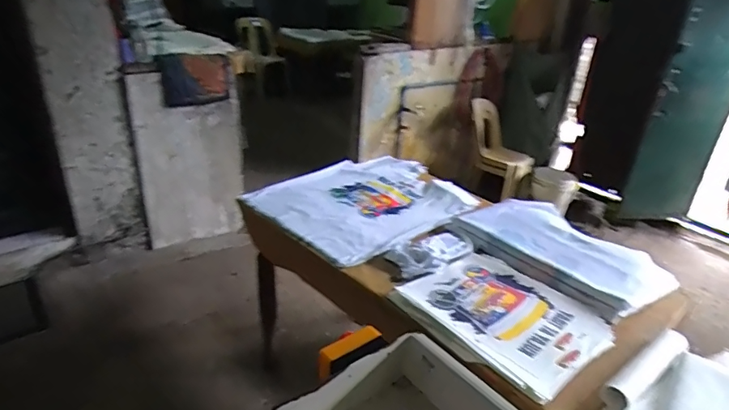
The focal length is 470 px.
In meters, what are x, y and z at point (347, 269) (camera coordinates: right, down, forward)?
(-0.046, 0.170, 1.242)

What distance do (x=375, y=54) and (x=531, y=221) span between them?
1.571 meters

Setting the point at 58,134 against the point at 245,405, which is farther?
the point at 58,134

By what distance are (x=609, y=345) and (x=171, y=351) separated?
1371 millimetres

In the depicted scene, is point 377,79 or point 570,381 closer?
point 570,381

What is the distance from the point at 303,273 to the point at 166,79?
4.257ft

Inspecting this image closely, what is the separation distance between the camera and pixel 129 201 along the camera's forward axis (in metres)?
2.293

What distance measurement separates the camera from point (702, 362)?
0.960 metres

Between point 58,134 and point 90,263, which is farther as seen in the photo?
point 90,263

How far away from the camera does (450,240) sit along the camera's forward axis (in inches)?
54.76

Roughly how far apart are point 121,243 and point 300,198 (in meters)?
1.256

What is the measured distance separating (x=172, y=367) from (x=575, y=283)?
132.9 centimetres

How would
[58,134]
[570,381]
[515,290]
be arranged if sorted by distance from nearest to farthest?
[570,381]
[515,290]
[58,134]

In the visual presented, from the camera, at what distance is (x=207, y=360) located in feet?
5.527

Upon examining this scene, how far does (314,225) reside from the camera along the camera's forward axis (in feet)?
4.752

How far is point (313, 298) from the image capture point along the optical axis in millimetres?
2092

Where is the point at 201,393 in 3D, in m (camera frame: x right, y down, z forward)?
(-0.563, 0.650, 1.625)

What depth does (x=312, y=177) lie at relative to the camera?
1742 mm

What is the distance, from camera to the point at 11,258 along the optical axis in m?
2.154

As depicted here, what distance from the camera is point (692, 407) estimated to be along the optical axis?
0.881 metres

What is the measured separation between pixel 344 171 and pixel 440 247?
2.026 ft

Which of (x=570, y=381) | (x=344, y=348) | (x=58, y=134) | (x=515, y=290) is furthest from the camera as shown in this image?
(x=58, y=134)

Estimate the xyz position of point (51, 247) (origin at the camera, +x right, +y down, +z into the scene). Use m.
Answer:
(-1.487, 0.202, 2.237)
